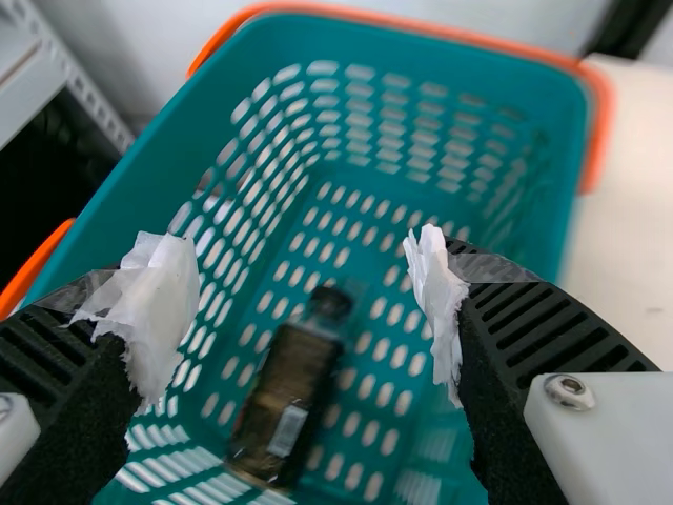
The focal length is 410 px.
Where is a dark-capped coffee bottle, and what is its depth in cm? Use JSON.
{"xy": [290, 389], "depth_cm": 31.7}
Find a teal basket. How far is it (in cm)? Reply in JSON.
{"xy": [421, 59], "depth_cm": 30.4}
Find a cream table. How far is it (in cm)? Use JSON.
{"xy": [645, 231], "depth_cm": 25.2}
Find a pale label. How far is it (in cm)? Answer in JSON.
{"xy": [288, 429], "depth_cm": 30.6}
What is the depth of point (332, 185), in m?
0.477
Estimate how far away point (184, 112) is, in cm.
28.1
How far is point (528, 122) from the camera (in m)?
0.298
